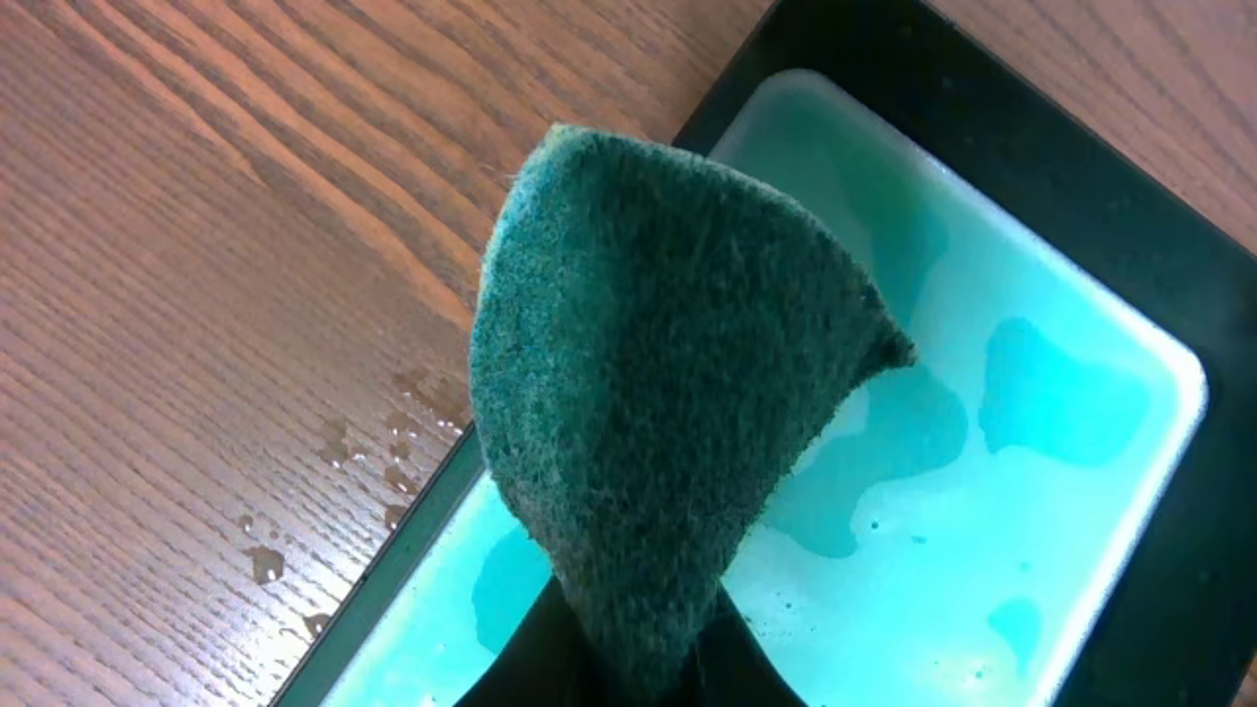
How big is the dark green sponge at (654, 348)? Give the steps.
True size ≈ 4.9 cm
Edges: (525, 525), (771, 189)
Apparent size = √((771 − 525)² + (525 − 189)²) = 416 px
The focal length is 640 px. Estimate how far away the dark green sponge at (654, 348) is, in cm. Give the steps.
Distance = focal length × true size ÷ apparent size = 640 × 4.9 ÷ 416 = 7.5 cm
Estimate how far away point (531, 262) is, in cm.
7.5
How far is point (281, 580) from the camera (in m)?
0.165
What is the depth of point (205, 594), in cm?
16.3
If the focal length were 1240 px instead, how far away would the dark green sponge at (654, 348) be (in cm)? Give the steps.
Distance = focal length × true size ÷ apparent size = 1240 × 4.9 ÷ 416 = 14.6 cm
